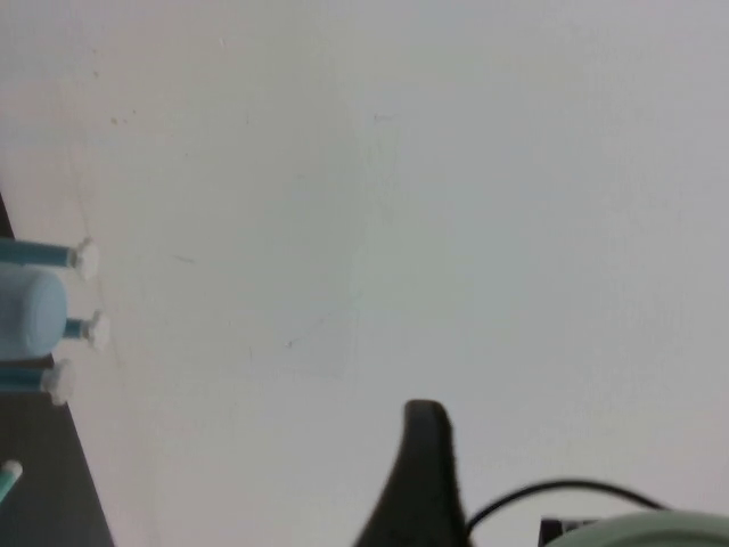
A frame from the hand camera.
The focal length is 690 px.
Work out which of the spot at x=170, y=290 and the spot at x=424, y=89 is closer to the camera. The spot at x=424, y=89
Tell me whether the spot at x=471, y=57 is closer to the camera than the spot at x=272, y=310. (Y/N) Y
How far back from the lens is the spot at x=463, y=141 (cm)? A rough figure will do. 59 cm
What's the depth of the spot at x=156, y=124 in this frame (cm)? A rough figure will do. 61 cm
